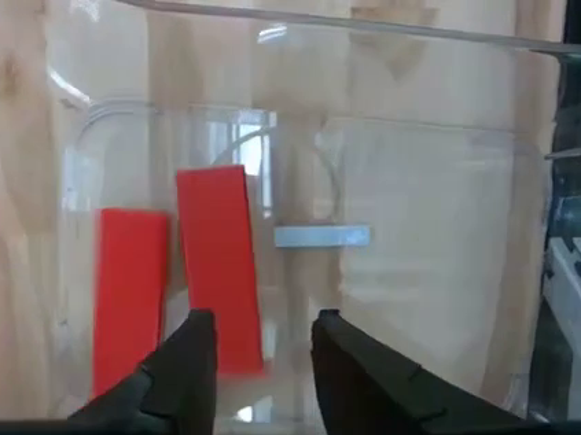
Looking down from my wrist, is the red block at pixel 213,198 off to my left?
Yep.
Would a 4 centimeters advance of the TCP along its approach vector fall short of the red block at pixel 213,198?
Yep.
